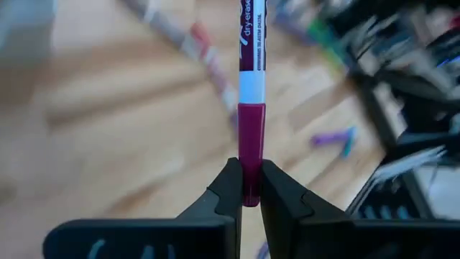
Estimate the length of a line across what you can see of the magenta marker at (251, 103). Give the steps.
Physical span ≈ 1.0 cm
Edge pixels: (239, 103), (264, 103)
Apparent span = 264 - 239 = 25 px
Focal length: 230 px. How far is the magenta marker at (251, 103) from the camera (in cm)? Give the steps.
Distance from the camera = focal length × physical span / apparent span = 230 × 1.0 / 25 = 9.2 cm
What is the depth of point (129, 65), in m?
0.279
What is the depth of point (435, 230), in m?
0.035
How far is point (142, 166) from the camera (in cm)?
26.2
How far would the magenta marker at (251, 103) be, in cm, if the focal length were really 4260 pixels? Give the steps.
Distance from the camera = focal length × physical span / apparent span = 4260 × 1.0 / 25 = 170.4 cm
